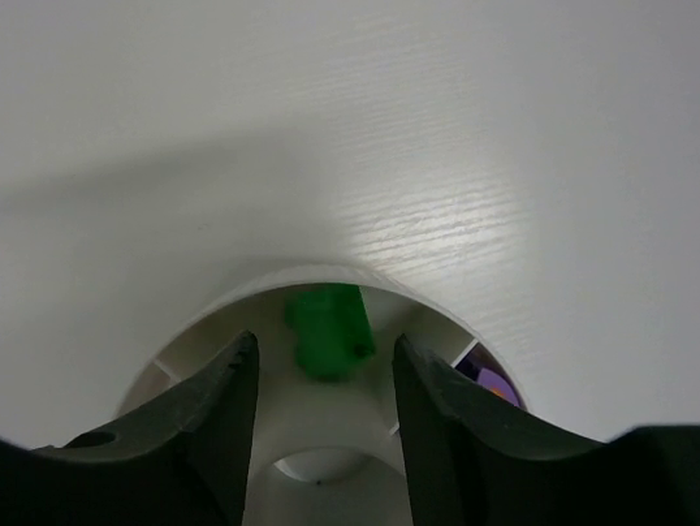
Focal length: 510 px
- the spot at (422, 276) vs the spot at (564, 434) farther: The spot at (422, 276)
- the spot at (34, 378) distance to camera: 24.6 centimetres
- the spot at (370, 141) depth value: 25.2 centimetres
